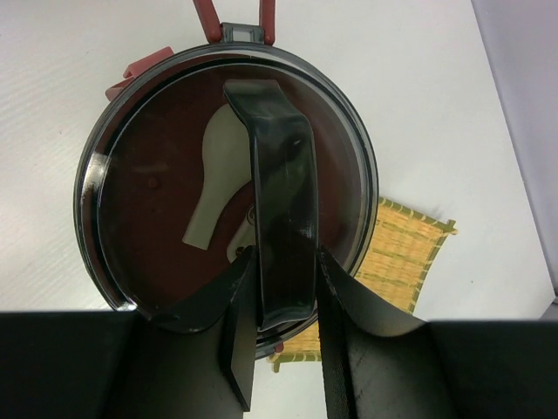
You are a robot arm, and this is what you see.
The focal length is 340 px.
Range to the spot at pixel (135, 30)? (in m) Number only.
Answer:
0.279
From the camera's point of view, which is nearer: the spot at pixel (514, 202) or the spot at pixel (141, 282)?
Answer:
spot at pixel (141, 282)
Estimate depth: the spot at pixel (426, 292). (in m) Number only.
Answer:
0.490
